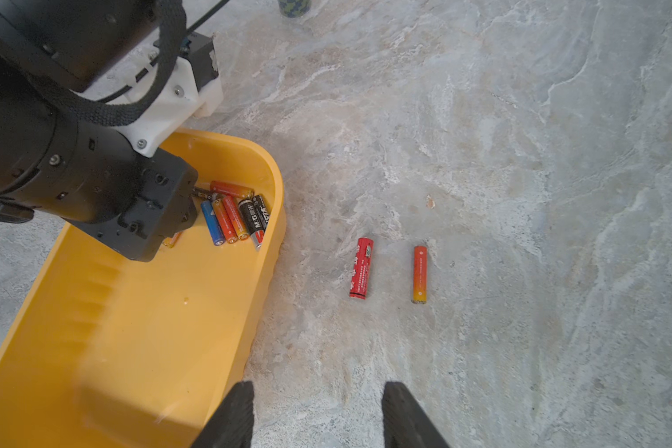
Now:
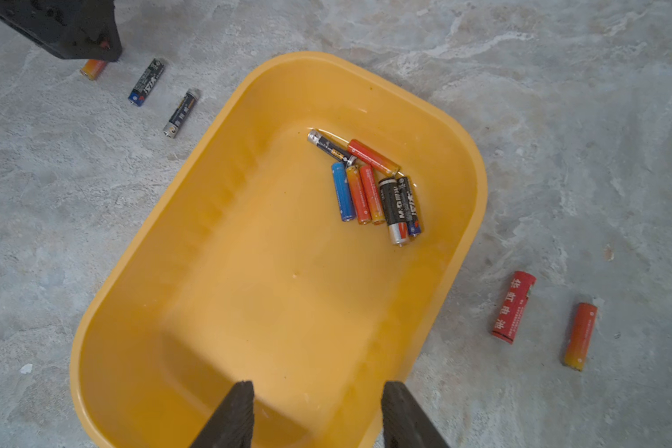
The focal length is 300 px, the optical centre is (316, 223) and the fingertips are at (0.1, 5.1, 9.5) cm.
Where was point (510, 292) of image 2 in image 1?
[356, 257]
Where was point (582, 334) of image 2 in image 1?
[418, 271]
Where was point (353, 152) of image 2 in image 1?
[215, 190]
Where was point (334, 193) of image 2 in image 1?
[205, 225]
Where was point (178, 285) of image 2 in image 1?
[87, 341]
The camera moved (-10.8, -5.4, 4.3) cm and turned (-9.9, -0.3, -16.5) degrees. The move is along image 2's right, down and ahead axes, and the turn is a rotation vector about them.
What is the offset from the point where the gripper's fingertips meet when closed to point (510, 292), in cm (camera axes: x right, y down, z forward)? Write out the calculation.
In image 1: (356, 257)
Lens distortion: small
Corrected for the turn = (356, 257) rotated by (9.9, 0.3, 16.5) degrees = (353, 216)
Parallax in x = 353 - 510 = -157 px
Pixels from centre = 353 - 316 = 37 px
Depth = (focal length * move right - pixels from centre * move ahead) / parallax = (300 * (-10.8) - 37 * 4.3) / (-157) = (-3240 - 159.1) / (-157) = -3399.1 / (-157) = 21.7 cm
Right of the camera: about 14.1 cm
Down from the camera: about 4.6 cm
Offset = (right, down, depth) - fingertips = (14.1, 4.6, 21.7) - (0.1, 5.1, 9.5) = (14.0, -0.5, 12.2) cm
Between the fingers? no
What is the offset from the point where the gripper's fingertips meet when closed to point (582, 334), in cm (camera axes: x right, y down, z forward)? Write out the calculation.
In image 1: (418, 271)
Lens distortion: small
Corrected for the turn = (418, 271) rotated by (9.9, 0.3, 16.5) degrees = (407, 246)
Parallax in x = 407 - 582 = -175 px
Pixels from centre = 407 - 316 = 91 px
Depth = (focal length * move right - pixels from centre * move ahead) / parallax = (300 * (-10.8) - 91 * 4.3) / (-175) = (-3240 - 391.3) / (-175) = -3631.3 / (-175) = 20.8 cm
Right of the camera: about 18.6 cm
Down from the camera: about 7.1 cm
Offset = (right, down, depth) - fingertips = (18.6, 7.1, 20.8) - (0.1, 5.1, 9.5) = (18.5, 2.0, 11.3) cm
Between the fingers? no
